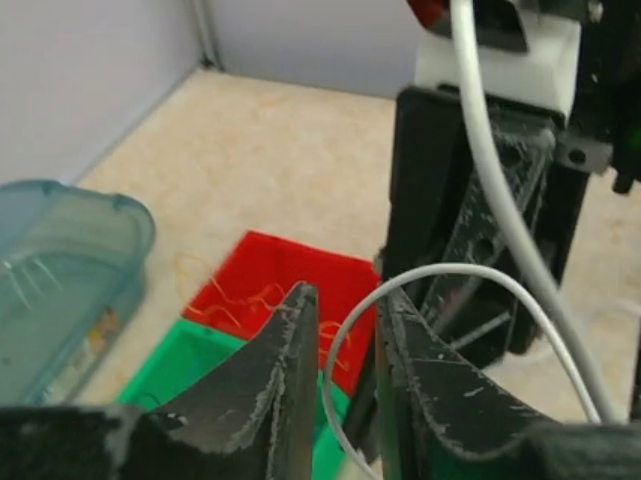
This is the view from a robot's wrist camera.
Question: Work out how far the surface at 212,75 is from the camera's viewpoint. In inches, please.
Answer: 40.8

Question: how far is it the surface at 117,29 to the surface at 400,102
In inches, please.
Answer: 31.3

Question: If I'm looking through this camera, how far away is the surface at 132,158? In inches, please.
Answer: 35.5

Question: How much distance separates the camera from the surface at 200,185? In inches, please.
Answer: 33.1

